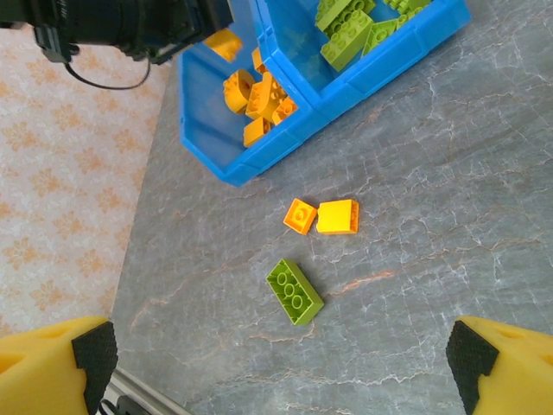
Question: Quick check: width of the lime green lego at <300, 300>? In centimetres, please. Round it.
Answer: The lime green lego at <300, 300>: about 4 cm.

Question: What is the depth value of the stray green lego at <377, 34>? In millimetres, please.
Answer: Its depth is about 364 mm.

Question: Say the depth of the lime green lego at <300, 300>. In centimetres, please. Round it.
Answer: 34 cm.

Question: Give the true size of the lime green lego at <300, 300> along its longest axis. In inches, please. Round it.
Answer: It's about 3 in long.

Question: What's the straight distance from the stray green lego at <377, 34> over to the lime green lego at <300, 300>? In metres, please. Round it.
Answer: About 0.30 m apart.

